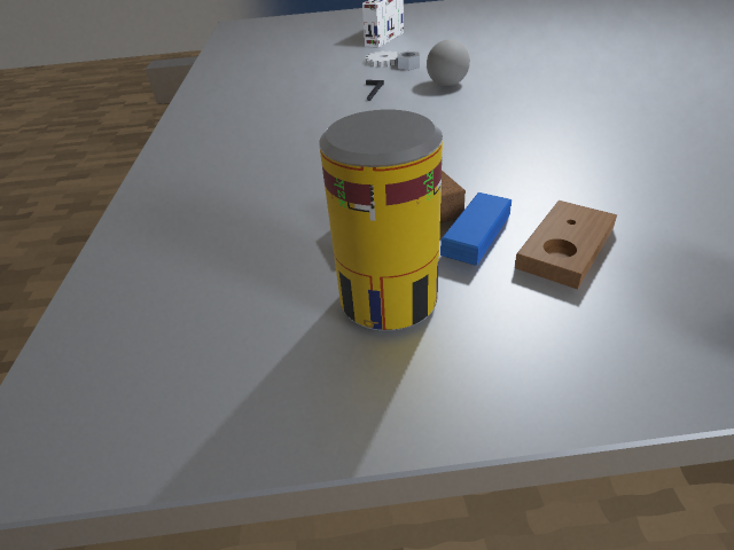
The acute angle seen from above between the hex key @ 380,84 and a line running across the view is 74 deg.
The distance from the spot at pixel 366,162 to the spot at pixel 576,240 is 8 inches.
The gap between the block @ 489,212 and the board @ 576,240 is 1 inch.
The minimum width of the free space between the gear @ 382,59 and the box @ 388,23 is 2 inches.
